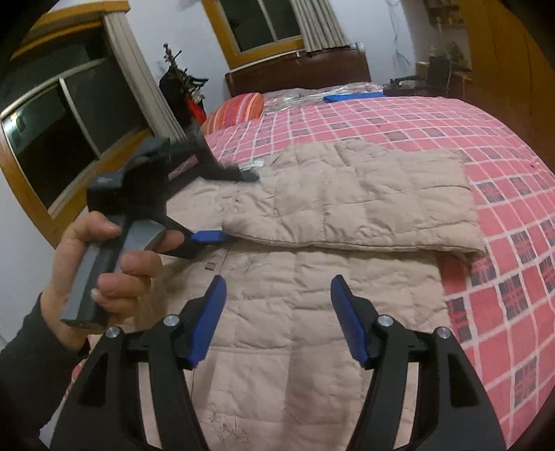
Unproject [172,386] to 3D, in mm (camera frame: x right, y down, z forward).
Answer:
(-31, 46, 42)

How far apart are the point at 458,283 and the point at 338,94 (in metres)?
2.538

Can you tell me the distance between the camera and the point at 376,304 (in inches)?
6.48

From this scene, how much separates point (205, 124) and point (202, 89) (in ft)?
5.836

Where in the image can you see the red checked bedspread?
(468,115)

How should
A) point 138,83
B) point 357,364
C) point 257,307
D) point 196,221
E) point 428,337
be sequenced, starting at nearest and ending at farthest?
point 428,337, point 357,364, point 257,307, point 196,221, point 138,83

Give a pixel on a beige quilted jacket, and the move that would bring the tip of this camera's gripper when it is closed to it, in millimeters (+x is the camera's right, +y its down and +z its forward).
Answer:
(312, 312), offset (29, 41, 55)

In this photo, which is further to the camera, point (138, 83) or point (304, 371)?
point (138, 83)

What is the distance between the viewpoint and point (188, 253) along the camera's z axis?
0.913 ft

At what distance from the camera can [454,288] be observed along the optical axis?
0.146 metres

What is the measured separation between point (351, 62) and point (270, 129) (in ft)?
8.476

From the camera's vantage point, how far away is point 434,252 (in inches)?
6.98

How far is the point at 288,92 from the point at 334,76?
68.1cm

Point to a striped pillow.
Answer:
(236,110)

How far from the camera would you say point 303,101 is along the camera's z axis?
2076mm

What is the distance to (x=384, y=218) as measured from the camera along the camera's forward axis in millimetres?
209

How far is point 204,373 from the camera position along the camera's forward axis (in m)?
0.168

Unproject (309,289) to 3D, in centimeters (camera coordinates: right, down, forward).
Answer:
(2.9, 6.0, 20.1)

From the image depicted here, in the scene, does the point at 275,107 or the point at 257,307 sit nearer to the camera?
the point at 257,307

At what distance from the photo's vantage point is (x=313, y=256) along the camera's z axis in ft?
0.743
